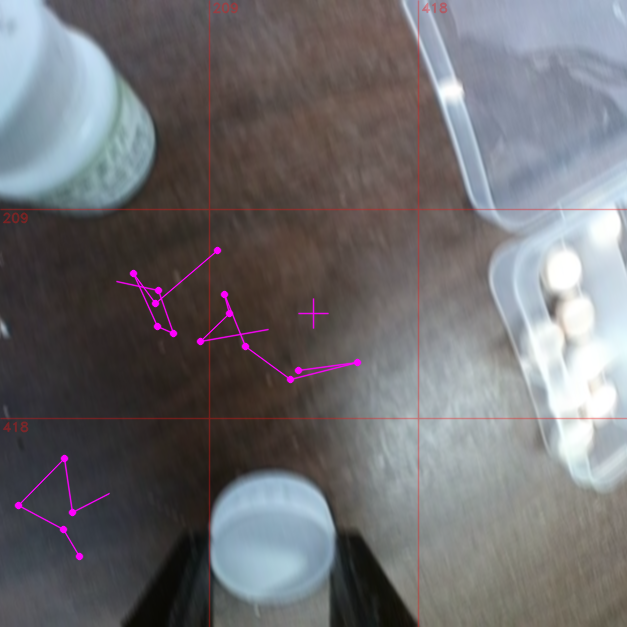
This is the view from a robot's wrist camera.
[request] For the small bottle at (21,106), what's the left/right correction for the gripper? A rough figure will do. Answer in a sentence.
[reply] The side-to-side move that centers the gripper on the small bottle at (21,106) is 3cm to the left.
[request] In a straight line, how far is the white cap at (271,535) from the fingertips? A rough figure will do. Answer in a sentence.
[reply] The Euclidean distance from the gripper fingertips to the white cap at (271,535) is 1cm.
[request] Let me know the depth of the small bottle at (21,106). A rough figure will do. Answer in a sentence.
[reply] The distance between the lens and the small bottle at (21,106) is 4cm.
